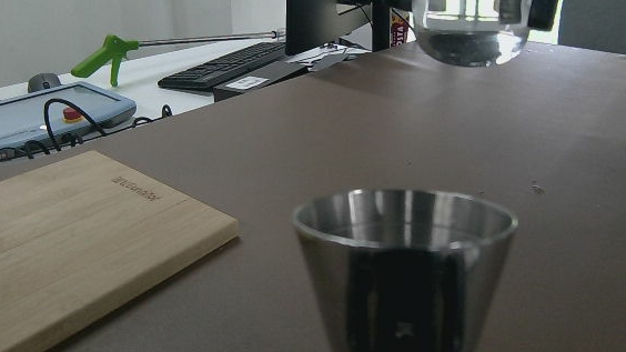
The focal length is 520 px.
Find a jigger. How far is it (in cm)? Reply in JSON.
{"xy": [403, 263], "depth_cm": 12.8}
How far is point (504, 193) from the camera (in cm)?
54.2
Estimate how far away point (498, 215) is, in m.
0.197
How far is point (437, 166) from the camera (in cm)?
60.2
